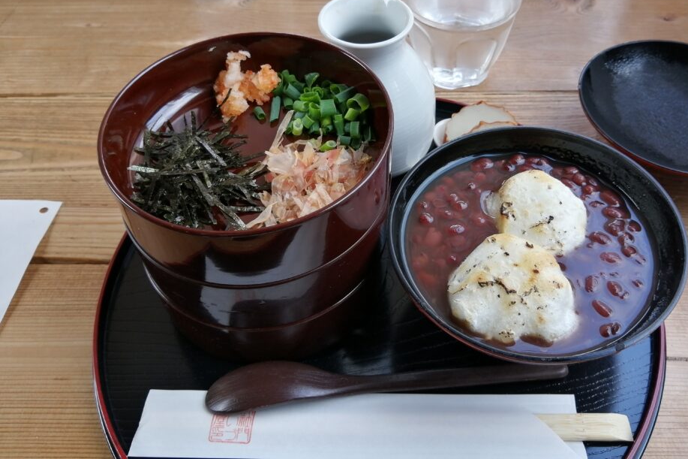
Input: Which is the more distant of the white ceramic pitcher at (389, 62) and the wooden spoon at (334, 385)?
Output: The white ceramic pitcher is the more distant one.
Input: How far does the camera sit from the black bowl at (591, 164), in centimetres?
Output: 47.4 cm, roughly.
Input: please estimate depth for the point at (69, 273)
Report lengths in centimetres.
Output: About 48.2 cm.
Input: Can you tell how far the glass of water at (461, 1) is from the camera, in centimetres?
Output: The depth is 55.4 cm.
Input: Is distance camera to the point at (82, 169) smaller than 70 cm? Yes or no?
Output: Yes
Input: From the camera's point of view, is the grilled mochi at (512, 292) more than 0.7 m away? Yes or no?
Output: No
